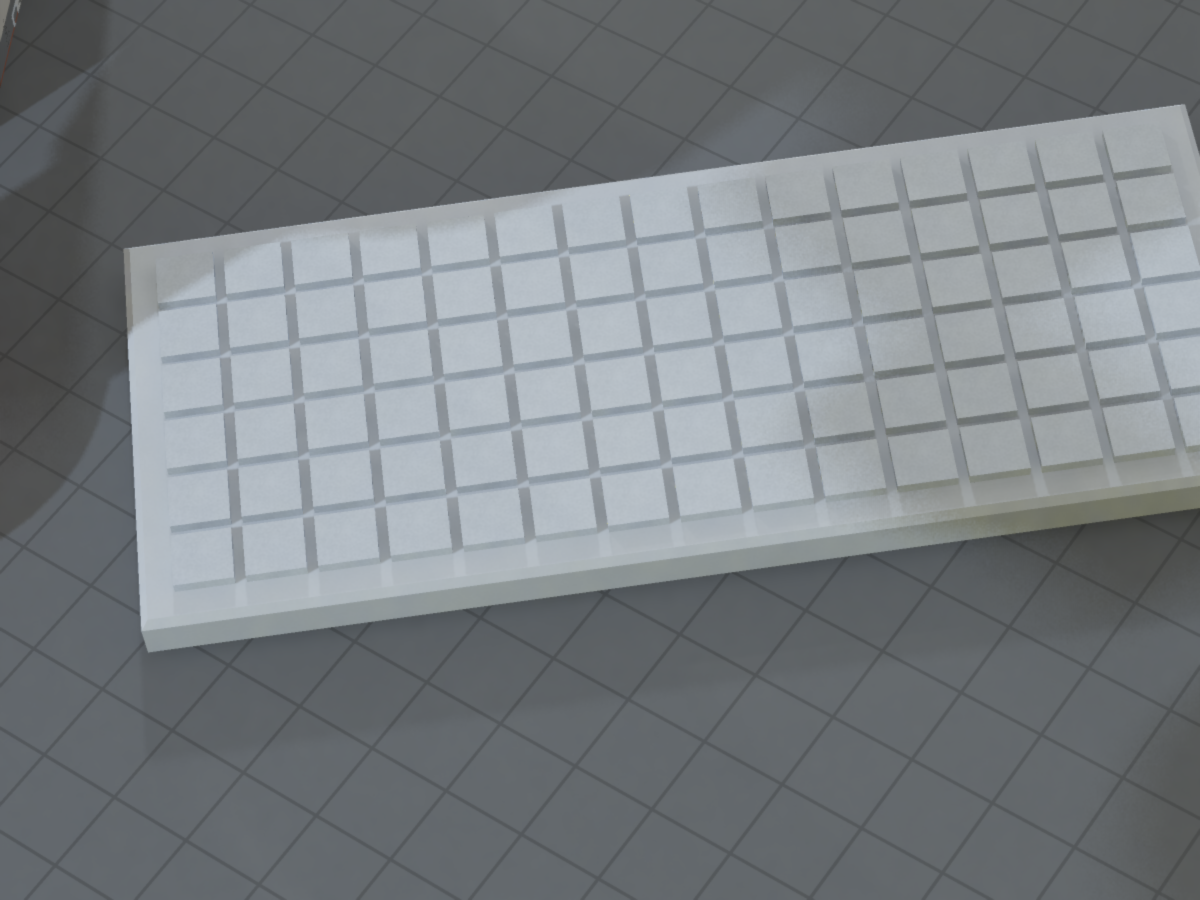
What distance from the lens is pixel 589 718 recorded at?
92.0cm

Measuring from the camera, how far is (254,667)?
937 millimetres

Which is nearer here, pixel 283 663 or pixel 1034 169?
pixel 283 663

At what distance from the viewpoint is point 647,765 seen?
91.1cm

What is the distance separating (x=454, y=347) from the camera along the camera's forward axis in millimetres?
973

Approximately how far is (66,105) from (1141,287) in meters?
0.321

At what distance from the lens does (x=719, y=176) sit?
100.6cm

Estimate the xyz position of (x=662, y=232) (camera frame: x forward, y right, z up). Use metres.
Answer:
(0.992, 0.017, 0.060)

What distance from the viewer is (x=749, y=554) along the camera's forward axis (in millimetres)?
936

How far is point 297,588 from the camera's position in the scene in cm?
93.4

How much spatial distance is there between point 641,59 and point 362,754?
0.246 m

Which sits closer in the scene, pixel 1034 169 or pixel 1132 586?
pixel 1132 586

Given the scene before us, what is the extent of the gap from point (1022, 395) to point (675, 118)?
148mm

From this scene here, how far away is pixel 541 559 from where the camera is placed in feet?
3.063

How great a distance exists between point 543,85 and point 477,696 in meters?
0.211

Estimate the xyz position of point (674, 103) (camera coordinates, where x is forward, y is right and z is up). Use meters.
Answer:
(1.042, 0.022, 0.100)

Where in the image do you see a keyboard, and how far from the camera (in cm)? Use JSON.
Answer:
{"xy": [665, 377], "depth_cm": 96.2}
